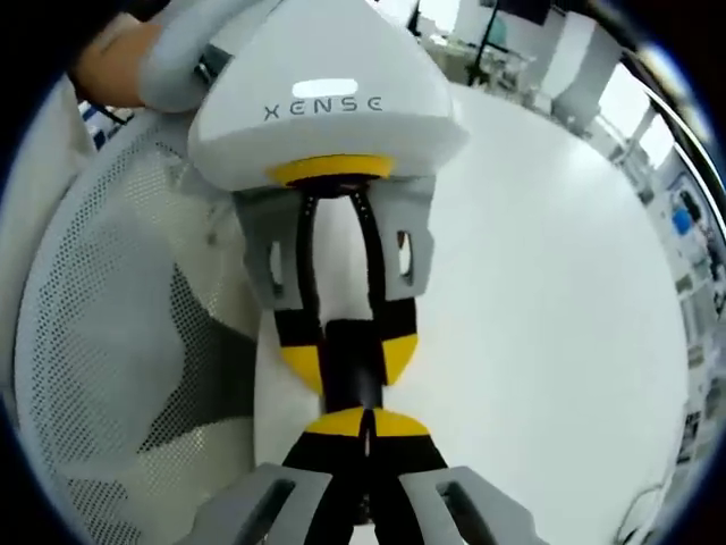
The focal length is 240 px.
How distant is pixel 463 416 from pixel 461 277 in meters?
0.117

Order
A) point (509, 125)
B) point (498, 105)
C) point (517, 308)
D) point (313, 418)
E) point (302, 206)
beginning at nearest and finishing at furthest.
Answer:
point (302, 206)
point (313, 418)
point (517, 308)
point (509, 125)
point (498, 105)

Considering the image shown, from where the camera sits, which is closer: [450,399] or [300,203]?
[300,203]

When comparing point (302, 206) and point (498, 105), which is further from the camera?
point (498, 105)

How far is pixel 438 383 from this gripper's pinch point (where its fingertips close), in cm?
6.0

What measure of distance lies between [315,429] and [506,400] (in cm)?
16.4

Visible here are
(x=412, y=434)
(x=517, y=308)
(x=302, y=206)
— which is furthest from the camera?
(x=517, y=308)

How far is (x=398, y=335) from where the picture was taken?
13.0cm

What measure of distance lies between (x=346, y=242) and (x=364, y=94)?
177mm

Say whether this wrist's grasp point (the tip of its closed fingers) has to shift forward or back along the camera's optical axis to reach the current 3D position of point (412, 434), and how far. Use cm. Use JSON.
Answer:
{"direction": "back", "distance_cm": 5.1}

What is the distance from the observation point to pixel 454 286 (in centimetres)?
19.5

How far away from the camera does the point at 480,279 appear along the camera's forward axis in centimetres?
19.9

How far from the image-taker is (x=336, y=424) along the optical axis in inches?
3.34

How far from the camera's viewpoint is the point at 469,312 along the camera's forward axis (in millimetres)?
187

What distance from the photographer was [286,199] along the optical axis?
0.308 feet

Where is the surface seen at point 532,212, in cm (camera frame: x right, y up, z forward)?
(21.6, 10.0, 24.2)

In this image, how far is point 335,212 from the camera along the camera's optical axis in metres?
0.216

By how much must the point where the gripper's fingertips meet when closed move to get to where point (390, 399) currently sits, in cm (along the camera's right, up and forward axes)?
(0.7, -2.2, 3.2)

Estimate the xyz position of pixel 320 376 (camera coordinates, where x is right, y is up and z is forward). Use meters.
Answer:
(-0.027, -0.053, 0.140)

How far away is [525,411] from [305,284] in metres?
0.206

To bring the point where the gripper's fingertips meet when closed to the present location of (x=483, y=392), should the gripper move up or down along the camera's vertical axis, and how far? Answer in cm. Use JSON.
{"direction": "down", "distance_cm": 2.6}

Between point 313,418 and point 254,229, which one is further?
point 313,418

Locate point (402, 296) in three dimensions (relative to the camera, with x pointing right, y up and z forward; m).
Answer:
(0.019, -0.003, 0.121)

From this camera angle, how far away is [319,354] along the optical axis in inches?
5.23

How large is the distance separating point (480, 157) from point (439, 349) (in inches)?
10.90

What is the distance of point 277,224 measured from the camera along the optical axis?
3.90 inches

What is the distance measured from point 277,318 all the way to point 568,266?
0.317 m
